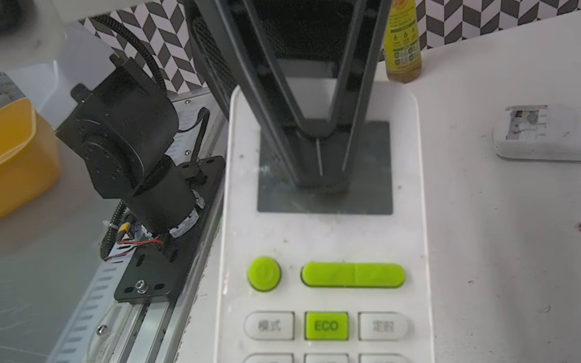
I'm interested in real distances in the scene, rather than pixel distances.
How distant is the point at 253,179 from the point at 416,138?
4.8 centimetres

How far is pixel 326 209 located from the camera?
10.0 centimetres

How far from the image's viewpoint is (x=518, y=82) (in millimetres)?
429

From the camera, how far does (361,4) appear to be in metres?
0.106

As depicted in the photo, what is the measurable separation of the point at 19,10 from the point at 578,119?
0.393 m

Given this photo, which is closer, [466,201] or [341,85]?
[341,85]

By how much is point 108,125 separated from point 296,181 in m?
0.263

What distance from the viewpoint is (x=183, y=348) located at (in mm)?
295

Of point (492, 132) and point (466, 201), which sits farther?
point (492, 132)

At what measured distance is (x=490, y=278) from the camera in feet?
0.829

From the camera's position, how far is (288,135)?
0.351 feet

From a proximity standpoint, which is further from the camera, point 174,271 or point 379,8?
point 174,271

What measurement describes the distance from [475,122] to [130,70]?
1.130ft

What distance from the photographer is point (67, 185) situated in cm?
60.9

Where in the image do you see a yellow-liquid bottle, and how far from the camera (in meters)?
[403, 35], 0.461 meters

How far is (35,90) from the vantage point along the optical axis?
0.314m

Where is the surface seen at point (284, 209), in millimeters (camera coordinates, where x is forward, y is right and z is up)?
(101, -1, -8)

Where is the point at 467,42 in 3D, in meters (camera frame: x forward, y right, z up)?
(0.538, 0.252, 0.179)
